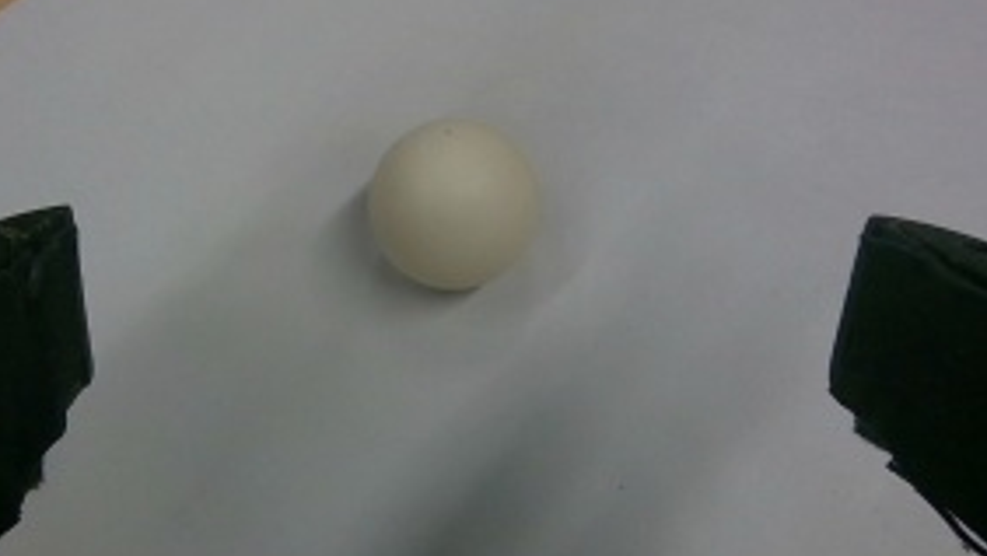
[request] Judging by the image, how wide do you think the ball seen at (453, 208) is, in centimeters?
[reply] around 4 centimetres
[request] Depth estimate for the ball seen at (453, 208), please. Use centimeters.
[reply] around 17 centimetres
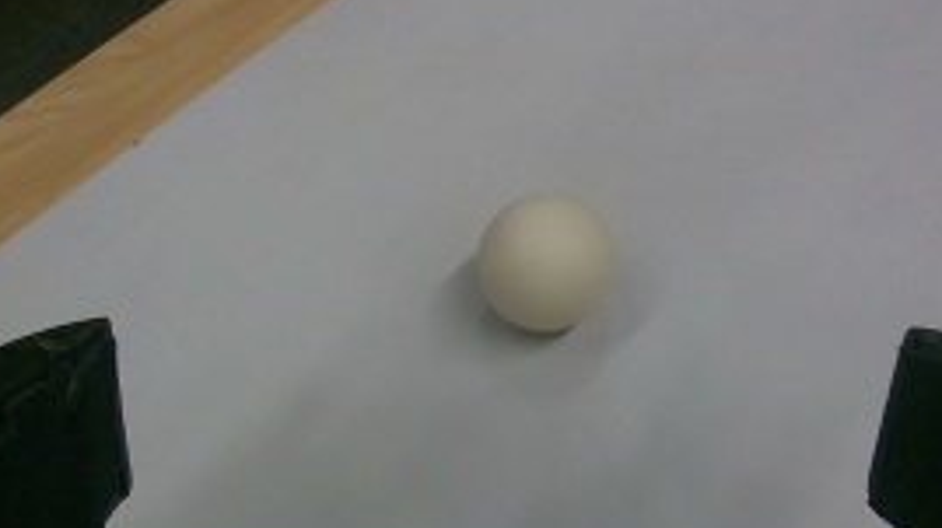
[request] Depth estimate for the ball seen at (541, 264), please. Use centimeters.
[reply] around 21 centimetres
